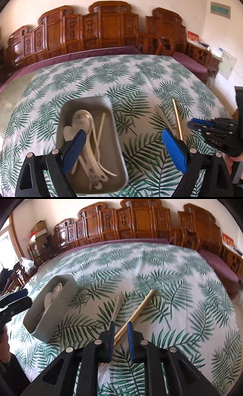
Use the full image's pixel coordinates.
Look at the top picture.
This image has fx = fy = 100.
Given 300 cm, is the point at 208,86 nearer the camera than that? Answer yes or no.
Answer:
Yes.
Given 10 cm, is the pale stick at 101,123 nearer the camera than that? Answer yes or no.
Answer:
No.
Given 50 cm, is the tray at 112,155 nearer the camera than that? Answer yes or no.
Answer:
Yes.
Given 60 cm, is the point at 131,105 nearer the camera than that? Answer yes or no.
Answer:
Yes.
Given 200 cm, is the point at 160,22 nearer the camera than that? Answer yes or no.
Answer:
Yes.
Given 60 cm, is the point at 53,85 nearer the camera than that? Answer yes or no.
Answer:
Yes.
